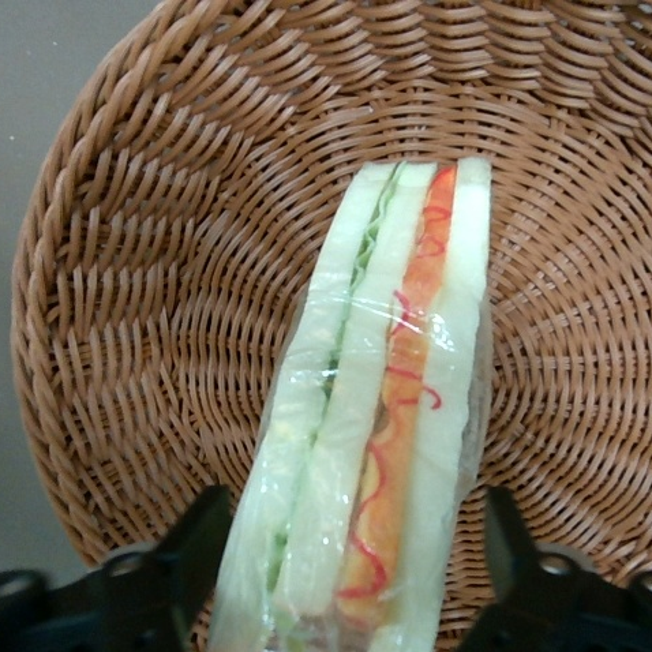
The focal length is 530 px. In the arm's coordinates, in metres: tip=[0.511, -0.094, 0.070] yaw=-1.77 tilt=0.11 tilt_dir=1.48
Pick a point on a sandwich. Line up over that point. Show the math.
Sandwich: at (385, 396)
Where the gripper would land: (361, 503)
Error right in the image ≈ 0.012 m
Error up in the image ≈ 0.043 m
Image right, in the arm's axes = (cos(yaw), sin(yaw)) = (cos(-1.77), sin(-1.77)) = (-0.198, -0.980)
Image up, in the arm's axes = (-sin(yaw), cos(yaw)) = (0.980, -0.198)
Move = error right · image right + error up · image up = 0.012 · (-0.198, -0.980) + 0.043 · (0.980, -0.198) = (0.040, -0.020) m
Goal = tip + move = (0.511, -0.094) + (0.040, -0.020) = (0.551, -0.114) m
Length of the move = √(0.040² + (-0.020)²) = 0.045 m
Already lined up (within 0.02 m)? 0.045 ≥ 0.02, so no
